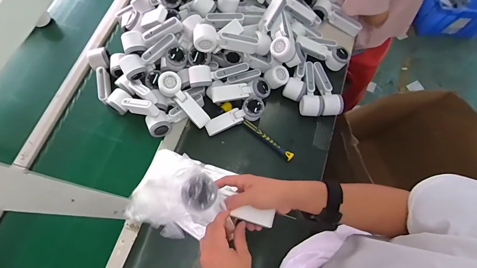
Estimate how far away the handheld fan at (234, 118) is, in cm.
74.4
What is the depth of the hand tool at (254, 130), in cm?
75.6
